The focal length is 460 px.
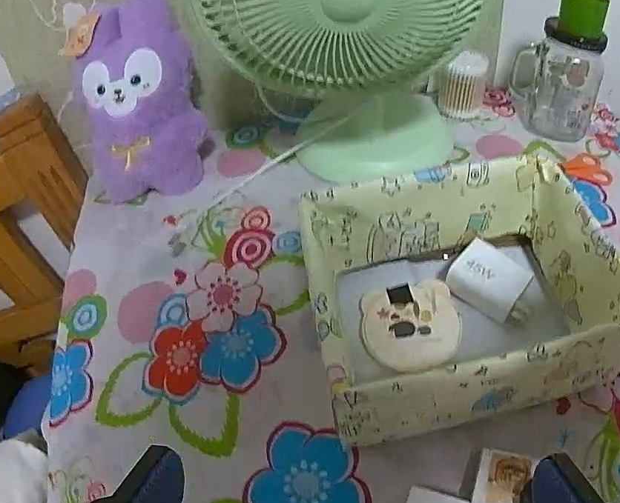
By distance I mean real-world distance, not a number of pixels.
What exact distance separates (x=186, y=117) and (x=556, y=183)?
0.357 meters

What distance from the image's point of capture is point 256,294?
386 millimetres

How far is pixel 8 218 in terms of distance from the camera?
55.2 cm

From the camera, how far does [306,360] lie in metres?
0.339

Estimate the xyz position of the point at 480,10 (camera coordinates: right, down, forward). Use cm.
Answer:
(12.3, -19.1, 29.7)

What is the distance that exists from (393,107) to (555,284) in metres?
0.285

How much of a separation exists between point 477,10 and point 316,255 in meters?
0.226

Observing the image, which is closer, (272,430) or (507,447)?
(507,447)

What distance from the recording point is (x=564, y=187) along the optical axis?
0.969 ft

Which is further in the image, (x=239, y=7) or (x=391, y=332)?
(x=391, y=332)

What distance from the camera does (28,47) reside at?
417mm

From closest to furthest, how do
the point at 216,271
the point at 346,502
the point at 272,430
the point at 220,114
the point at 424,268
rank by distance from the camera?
the point at 346,502 < the point at 272,430 < the point at 424,268 < the point at 216,271 < the point at 220,114

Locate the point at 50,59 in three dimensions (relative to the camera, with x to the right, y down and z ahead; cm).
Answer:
(-30.4, -23.5, 43.7)

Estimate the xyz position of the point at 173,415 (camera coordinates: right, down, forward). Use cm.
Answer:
(-10.8, 12.2, 32.4)

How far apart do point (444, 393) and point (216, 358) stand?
0.194m

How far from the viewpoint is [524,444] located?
270 millimetres

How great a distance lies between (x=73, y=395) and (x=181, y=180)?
0.815 feet

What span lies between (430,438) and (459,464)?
0.091 feet

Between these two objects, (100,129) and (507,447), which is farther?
(100,129)

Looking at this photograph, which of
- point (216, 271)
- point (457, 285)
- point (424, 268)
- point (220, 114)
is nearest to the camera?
point (457, 285)

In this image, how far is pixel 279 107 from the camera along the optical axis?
556 mm

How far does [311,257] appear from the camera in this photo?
0.278 m

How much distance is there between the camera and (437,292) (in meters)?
0.337
